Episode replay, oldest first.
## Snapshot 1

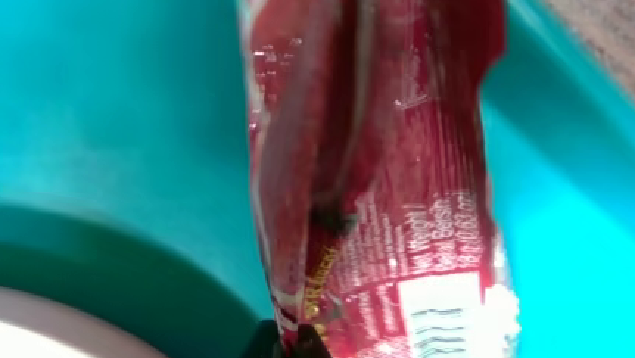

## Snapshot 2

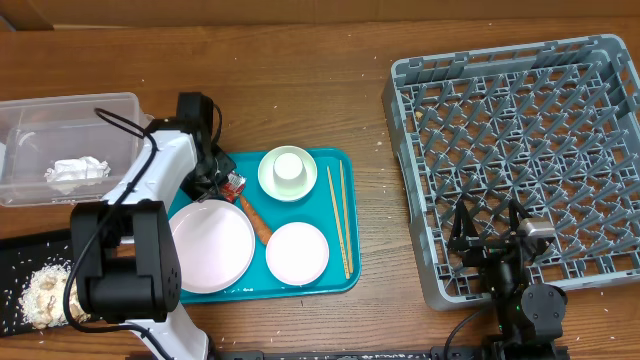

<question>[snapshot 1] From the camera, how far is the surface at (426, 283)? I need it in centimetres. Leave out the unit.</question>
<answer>10.8</answer>
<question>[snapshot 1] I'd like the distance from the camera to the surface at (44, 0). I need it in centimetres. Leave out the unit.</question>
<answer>9.1</answer>
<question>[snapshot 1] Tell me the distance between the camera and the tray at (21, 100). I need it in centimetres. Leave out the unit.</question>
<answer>9.7</answer>
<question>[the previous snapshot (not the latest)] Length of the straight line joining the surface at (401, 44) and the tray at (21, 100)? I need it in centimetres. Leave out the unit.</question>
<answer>8.0</answer>
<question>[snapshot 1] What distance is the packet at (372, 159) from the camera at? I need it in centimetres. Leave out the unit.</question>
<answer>9.7</answer>
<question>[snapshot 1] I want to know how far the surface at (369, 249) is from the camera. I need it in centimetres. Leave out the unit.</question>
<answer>10.2</answer>
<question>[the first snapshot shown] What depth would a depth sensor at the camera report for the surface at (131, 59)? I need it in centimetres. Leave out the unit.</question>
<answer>9.6</answer>
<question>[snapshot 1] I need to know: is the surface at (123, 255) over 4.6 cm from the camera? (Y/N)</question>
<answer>Y.</answer>
